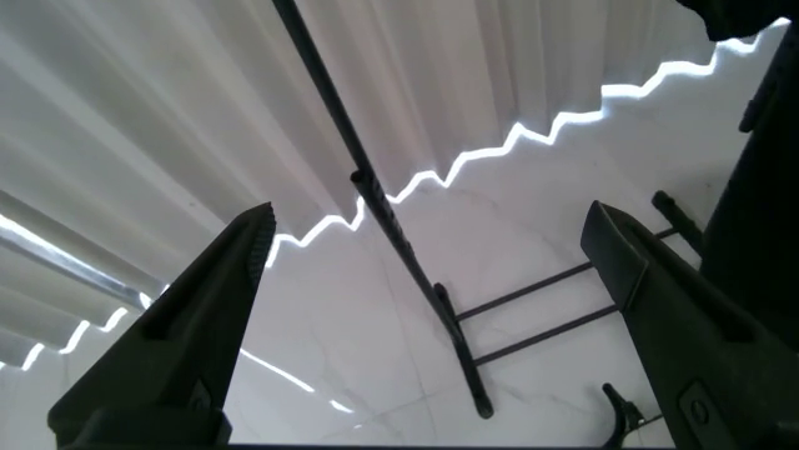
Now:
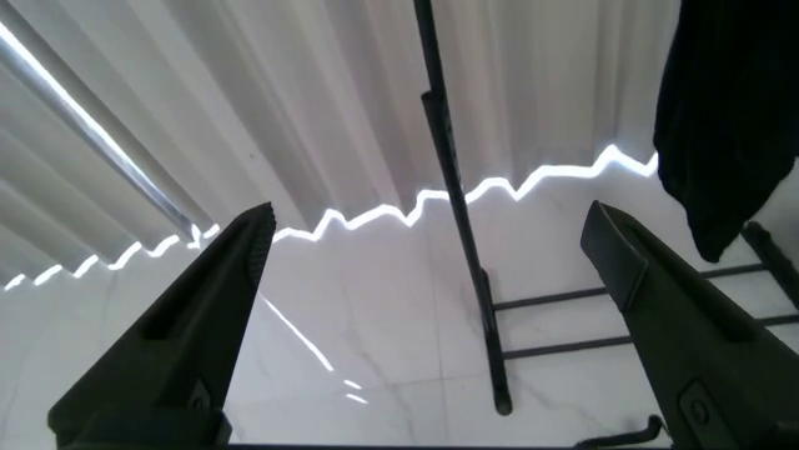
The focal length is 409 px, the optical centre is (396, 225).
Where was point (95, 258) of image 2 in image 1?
[40, 346]
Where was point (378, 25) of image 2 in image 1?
[283, 66]
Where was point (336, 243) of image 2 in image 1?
[290, 265]
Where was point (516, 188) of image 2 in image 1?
[443, 177]
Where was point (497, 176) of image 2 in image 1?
[425, 170]
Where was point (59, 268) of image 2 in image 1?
[3, 365]
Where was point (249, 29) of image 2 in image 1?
[153, 95]
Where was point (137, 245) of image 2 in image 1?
[85, 324]
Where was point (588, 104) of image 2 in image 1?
[491, 94]
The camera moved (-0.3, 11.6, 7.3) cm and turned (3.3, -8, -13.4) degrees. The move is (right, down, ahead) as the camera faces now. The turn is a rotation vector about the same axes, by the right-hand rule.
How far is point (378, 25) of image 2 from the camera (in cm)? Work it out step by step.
In image 1: (283, 66)
Lens distortion: small
With the camera's turn undone = (283, 66) rotated by (-3.3, 8, 13.4) degrees = (379, 81)
Parallax in y = 81 - 25 = 56 px
Pixels from centre = 81 - 225 = -144 px
Depth = (focal length · move down - pixels from centre · move ahead) / parallax = (409 · 11.6 - (-144) · 7.3) / 56 = (4744.4 - (-1051.2)) / 56 = 5795.6 / 56 = 103.5 cm
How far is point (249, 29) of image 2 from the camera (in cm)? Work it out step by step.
In image 1: (153, 95)
Lens distortion: small
With the camera's turn undone = (153, 95) rotated by (-3.3, 8, 13.4) degrees = (258, 86)
Parallax in y = 86 - 29 = 57 px
Pixels from centre = 86 - 225 = -139 px
Depth = (focal length · move down - pixels from centre · move ahead) / parallax = (409 · 11.6 - (-139) · 7.3) / 57 = (4744.4 - (-1014.7)) / 57 = 5759.1 / 57 = 101.0 cm
